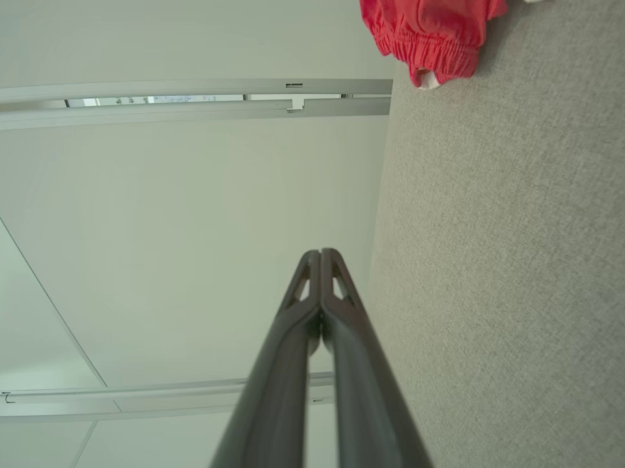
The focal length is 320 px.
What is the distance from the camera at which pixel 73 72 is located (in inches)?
25.30

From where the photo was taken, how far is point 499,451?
210 millimetres

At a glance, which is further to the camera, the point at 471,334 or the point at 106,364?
the point at 106,364

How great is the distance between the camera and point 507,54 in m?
0.178

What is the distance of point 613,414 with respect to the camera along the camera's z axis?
0.443 ft

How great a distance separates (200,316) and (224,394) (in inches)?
16.22

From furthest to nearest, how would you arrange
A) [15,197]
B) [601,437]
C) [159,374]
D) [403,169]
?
[159,374], [15,197], [403,169], [601,437]

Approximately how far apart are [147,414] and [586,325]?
5.055 ft

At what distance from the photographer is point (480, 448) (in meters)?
0.231

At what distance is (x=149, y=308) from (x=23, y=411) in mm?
880

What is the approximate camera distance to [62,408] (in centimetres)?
125.4

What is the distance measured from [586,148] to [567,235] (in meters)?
0.040

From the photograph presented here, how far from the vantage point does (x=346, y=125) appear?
737mm

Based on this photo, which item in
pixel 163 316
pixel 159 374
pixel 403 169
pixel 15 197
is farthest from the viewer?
pixel 159 374

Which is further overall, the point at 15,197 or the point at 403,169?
the point at 15,197

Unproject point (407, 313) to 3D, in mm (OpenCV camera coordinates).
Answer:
(105, 89, 356)

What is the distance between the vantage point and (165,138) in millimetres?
728

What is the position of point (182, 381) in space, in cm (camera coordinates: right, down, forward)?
(-49.9, 56.9, 121.4)

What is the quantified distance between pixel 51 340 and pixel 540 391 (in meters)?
1.379

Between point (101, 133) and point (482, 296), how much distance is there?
2.686ft

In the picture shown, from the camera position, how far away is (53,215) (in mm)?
814

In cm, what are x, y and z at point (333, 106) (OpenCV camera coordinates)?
(4.7, -28.4, 71.4)
